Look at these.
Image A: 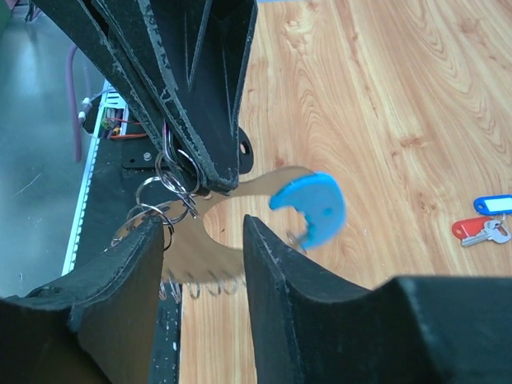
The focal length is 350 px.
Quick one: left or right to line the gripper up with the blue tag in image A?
right
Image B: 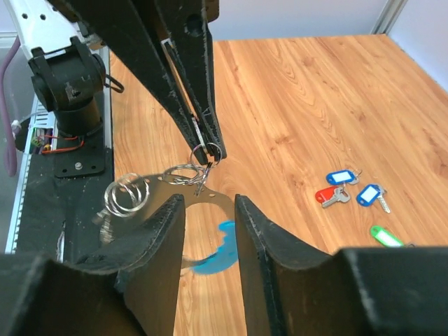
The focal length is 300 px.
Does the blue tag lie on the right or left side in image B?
right
